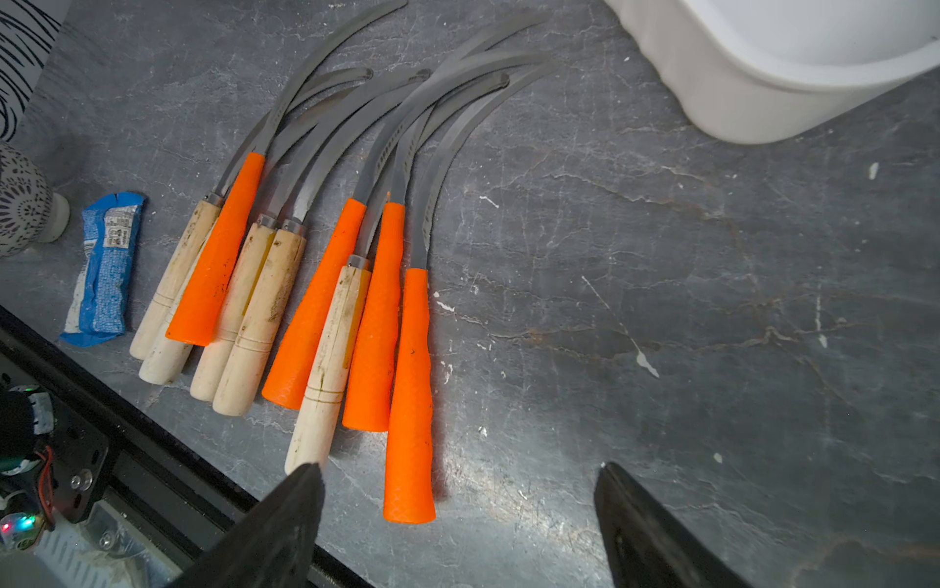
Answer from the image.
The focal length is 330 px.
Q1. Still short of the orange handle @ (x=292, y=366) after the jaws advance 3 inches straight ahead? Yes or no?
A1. Yes.

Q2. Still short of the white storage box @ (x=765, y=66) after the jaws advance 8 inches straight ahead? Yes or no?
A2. No.

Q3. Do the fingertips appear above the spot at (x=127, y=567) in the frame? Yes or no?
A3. Yes.

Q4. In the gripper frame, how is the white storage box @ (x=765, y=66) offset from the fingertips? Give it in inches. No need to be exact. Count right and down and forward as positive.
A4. [5, -4, 3]

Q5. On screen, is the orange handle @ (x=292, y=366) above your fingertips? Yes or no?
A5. Yes.

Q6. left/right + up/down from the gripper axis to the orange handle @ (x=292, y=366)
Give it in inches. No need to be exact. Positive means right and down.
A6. [-5, 2]

